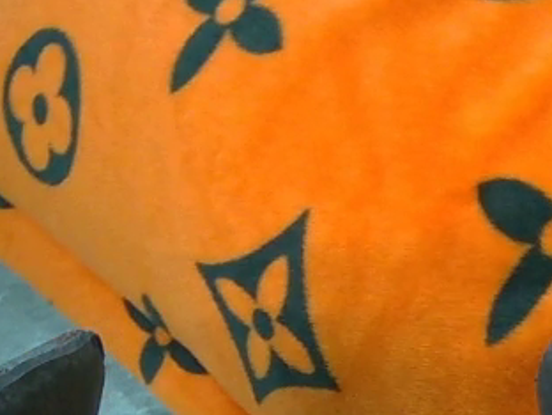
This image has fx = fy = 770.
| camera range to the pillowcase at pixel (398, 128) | 22.1 centimeters. |
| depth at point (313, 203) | 22.9 centimeters. |
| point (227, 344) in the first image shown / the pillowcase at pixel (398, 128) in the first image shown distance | 10.1 centimeters. |
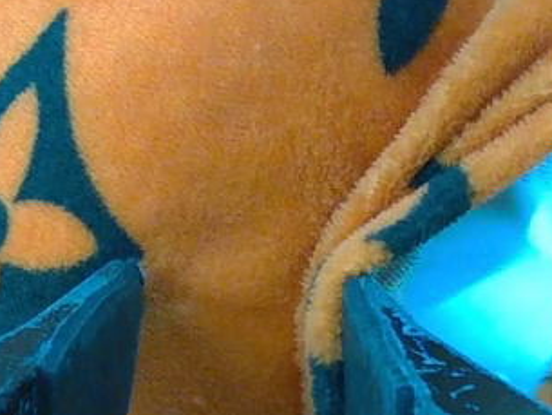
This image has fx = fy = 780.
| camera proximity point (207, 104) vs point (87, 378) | Point (87, 378). |
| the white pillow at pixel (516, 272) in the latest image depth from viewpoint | 14.9 centimeters. |
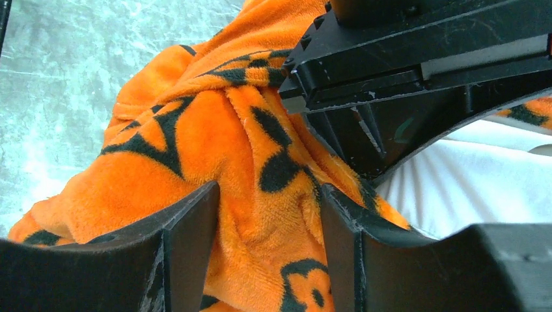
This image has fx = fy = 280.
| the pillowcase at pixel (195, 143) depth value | 14.3 centimeters. |
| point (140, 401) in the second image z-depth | 14.1 centimeters. |
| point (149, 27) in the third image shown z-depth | 35.6 centimeters. |
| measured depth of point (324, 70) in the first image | 23.5 centimeters. |
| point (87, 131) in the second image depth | 14.4 centimeters. |
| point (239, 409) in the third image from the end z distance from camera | 30.8 centimeters. |
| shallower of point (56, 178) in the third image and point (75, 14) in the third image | Point (56, 178) in the third image. |
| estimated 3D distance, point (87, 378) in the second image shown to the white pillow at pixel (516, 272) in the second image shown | 8.2 centimeters. |
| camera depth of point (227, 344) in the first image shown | 27.0 centimeters. |
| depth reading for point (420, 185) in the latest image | 15.1 centimeters. |
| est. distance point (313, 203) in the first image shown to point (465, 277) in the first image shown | 5.2 centimeters. |
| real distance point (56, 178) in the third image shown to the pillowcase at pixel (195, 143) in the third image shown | 20.5 centimeters. |
